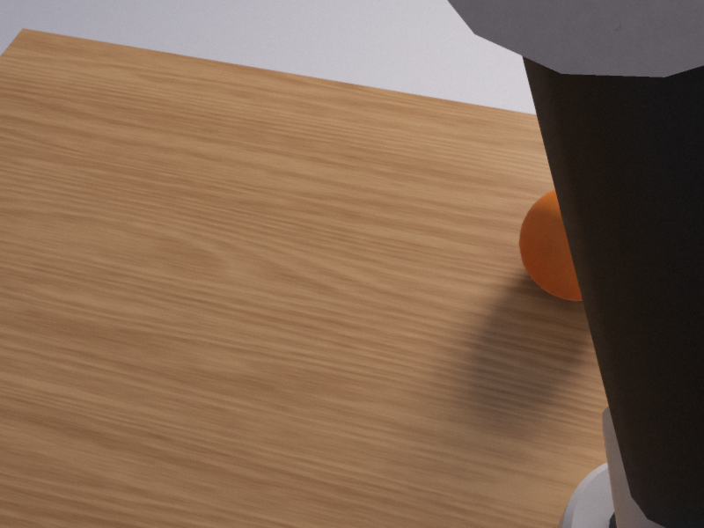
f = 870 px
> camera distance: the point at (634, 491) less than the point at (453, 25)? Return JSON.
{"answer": true}
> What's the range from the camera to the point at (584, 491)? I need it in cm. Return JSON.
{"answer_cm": 47.5}
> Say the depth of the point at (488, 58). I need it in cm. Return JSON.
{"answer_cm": 200.0}
